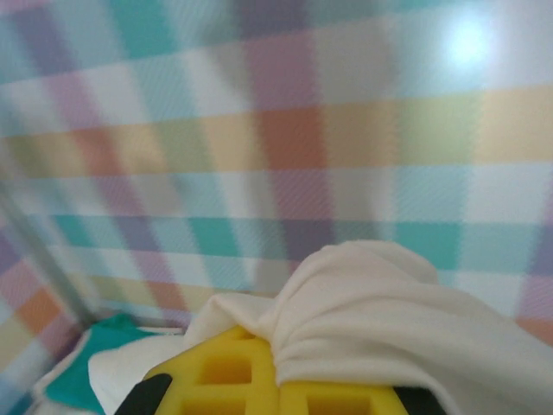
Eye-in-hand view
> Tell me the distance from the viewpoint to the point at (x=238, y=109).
The point at (x=238, y=109) sits about 461 millimeters away.
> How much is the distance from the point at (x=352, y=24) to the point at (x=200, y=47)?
Looks like 191 millimeters.
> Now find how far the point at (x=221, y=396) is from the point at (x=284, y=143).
Roughly 430 millimeters in a straight line.
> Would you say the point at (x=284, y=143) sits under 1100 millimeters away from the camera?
yes
